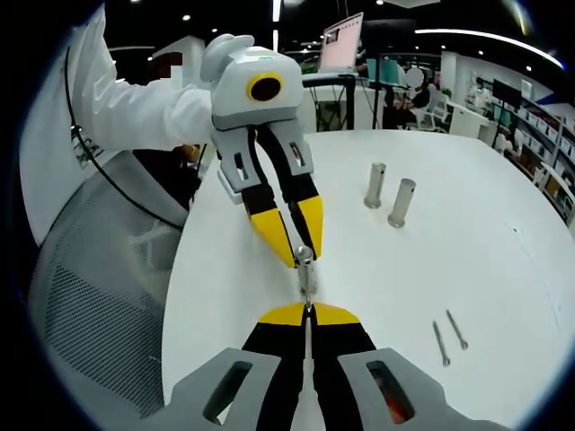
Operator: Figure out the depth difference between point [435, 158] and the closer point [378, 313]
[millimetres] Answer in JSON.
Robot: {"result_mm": 225}
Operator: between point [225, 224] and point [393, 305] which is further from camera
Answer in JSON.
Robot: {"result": "point [225, 224]"}
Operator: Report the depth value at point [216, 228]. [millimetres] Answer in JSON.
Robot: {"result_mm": 257}
